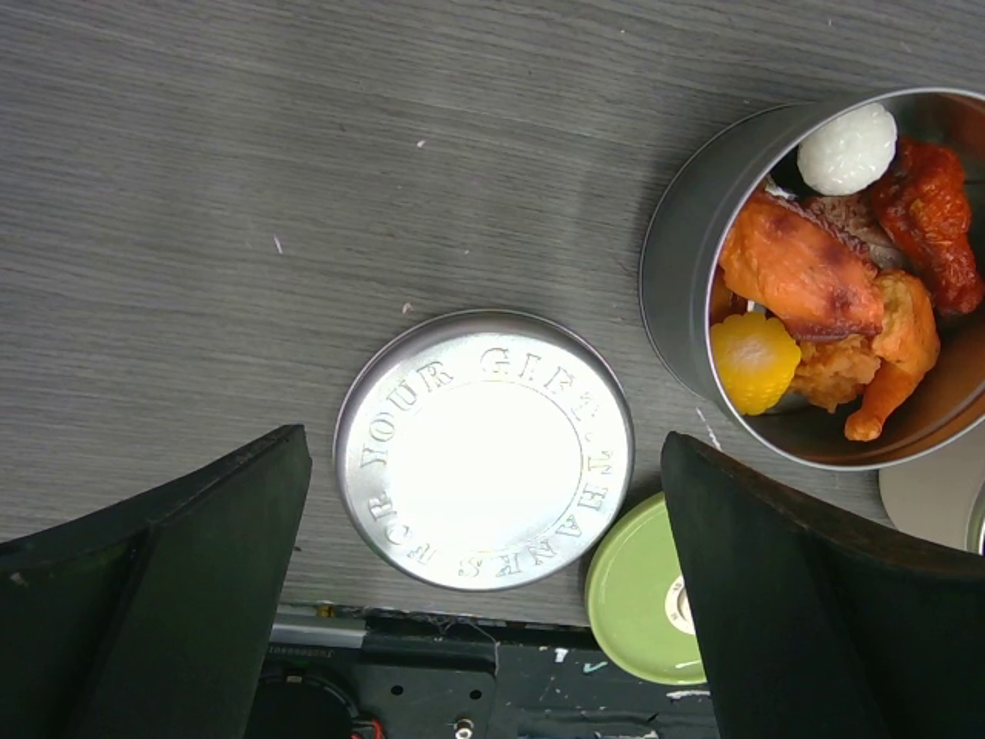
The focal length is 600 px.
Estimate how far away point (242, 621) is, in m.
0.11
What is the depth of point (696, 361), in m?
0.22
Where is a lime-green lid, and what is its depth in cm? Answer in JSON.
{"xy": [645, 591], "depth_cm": 29.5}
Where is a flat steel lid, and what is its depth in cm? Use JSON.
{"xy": [485, 447], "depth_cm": 26.0}
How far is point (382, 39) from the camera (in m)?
0.22
